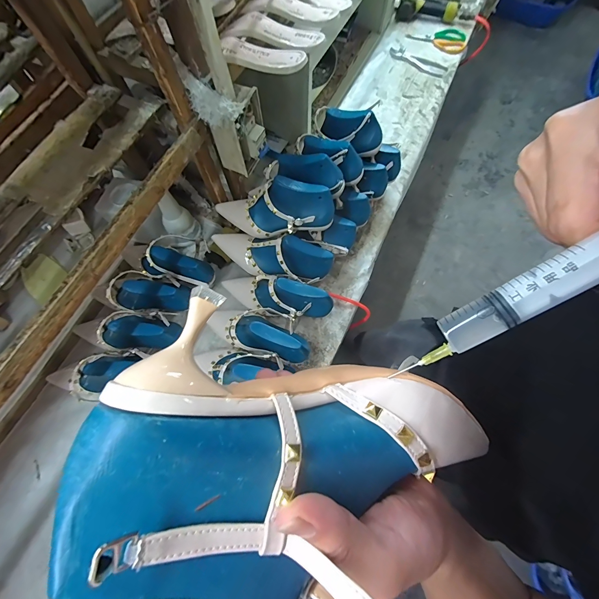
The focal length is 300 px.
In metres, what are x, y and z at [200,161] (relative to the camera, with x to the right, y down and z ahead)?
(-0.183, -0.256, 0.563)

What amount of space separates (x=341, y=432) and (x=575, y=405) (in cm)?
28.9

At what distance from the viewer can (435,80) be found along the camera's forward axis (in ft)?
3.011

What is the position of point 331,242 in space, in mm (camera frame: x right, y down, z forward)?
(69, -125, 666)

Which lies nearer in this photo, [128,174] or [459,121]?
[128,174]

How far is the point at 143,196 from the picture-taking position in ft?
1.486

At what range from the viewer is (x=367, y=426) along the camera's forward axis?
0.536 ft

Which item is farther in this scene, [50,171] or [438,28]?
[438,28]

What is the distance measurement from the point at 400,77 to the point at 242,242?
0.759 meters

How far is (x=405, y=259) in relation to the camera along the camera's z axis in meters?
1.493

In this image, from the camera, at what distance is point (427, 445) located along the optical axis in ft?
0.553

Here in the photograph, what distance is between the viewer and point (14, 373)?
0.368 m

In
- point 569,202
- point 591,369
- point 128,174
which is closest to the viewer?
point 569,202

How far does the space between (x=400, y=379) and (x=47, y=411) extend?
76.5cm

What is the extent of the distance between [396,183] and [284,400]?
0.811 m

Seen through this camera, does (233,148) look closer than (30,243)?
No

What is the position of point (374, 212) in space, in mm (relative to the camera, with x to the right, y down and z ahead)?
(194, -224, 786)

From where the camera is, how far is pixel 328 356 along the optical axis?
0.681 metres

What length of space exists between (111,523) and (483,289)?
1.552m

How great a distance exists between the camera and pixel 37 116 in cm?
50.6

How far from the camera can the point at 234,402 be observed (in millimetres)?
144

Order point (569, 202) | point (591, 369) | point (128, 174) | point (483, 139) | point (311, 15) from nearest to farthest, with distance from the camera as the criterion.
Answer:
point (569, 202)
point (591, 369)
point (311, 15)
point (128, 174)
point (483, 139)
